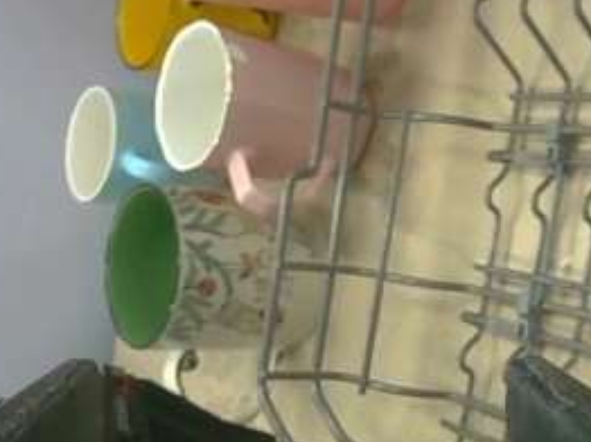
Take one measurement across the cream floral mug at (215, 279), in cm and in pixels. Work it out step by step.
True span ~ 9.6 cm
Opposite edges: (215, 190), (215, 348)
Span in pixels = 348 - 190 = 158 px
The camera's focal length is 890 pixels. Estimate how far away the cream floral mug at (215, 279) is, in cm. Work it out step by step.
Distance = focal length * true span / span in pixels = 890 * 9.6 / 158 = 54.1 cm
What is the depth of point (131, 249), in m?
0.586
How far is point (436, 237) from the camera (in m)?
0.495
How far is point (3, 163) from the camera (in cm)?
75.7
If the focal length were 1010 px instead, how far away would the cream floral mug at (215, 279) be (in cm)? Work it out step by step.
Distance = focal length * true span / span in pixels = 1010 * 9.6 / 158 = 61.4 cm
